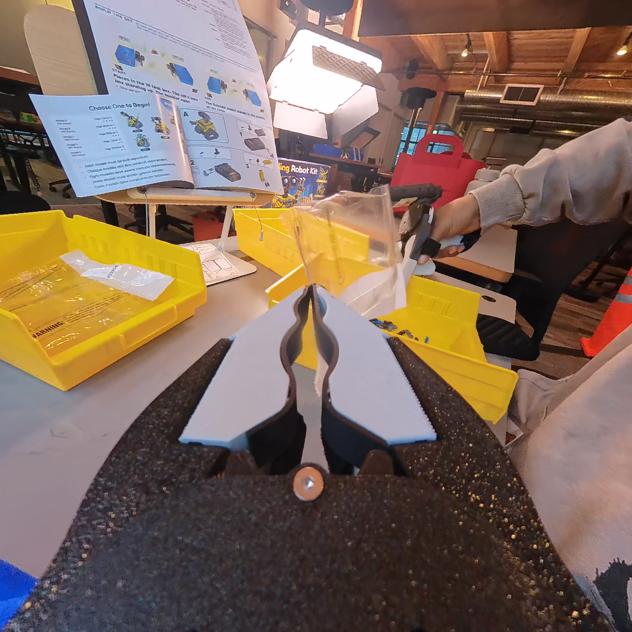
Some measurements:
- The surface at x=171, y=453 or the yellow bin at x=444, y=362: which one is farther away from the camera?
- The yellow bin at x=444, y=362 is further away.
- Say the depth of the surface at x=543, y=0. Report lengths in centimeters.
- 269.3 centimeters, roughly.
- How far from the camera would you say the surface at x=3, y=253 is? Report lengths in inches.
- Somewhere near 15.4 inches.
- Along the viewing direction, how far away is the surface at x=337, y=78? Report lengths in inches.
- 25.4 inches from the camera.
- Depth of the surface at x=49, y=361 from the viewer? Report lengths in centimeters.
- Somewhere near 24.1 centimeters.
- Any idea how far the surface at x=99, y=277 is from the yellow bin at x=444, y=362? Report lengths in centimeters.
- 49.7 centimeters or so.
